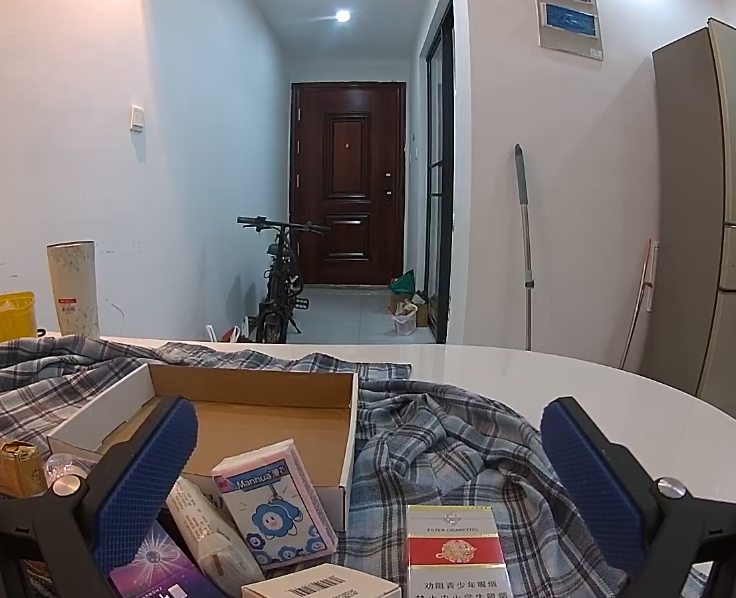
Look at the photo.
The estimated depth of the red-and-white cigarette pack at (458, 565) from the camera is 186 millimetres.
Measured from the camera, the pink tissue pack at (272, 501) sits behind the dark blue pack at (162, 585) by 63 millimetres.
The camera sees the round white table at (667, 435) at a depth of 337 millimetres.
